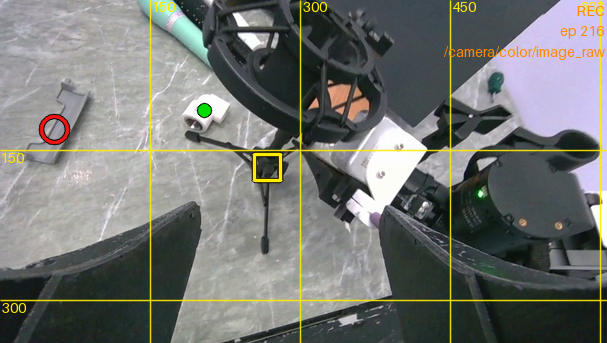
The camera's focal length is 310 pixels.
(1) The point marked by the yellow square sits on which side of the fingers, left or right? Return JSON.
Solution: {"answer": "left"}
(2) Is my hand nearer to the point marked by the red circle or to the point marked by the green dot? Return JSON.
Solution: {"answer": "point marked by the green dot"}
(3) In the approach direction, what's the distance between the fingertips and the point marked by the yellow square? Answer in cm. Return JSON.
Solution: {"answer_cm": 17.8}
